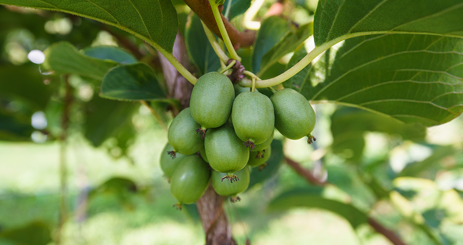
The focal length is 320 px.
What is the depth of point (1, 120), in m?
0.366
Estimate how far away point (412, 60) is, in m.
0.150
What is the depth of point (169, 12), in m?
0.134
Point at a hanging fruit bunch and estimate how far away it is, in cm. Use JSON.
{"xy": [228, 136], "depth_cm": 13.3}
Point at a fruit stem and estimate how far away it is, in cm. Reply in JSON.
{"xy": [215, 44], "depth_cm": 14.4}
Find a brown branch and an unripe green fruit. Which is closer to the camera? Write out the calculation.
Brown branch: pixel (63, 159), depth ≈ 36.3 cm
Unripe green fruit: pixel (212, 100), depth ≈ 12.6 cm
Compare the depths: 12.6 < 36.3
Closer to the camera: unripe green fruit
